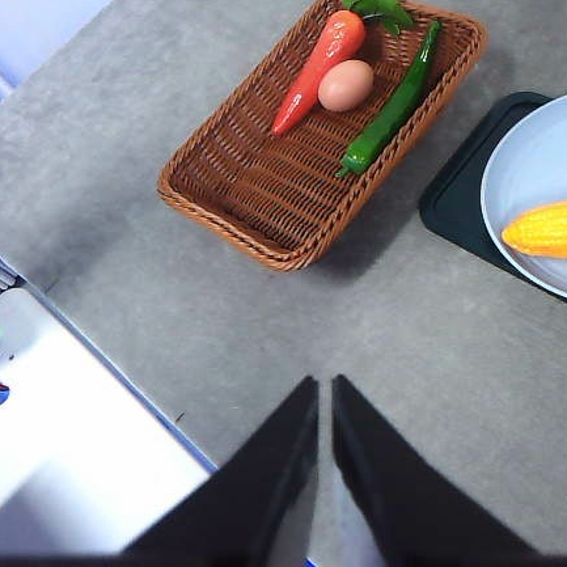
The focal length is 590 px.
Of left or right, which half of the picture contains the green pepper located at [390, 117]?
=> right
With x increasing rightward, is the step dx from the green pepper located at [390, 117] to the image centre positive?
=> no
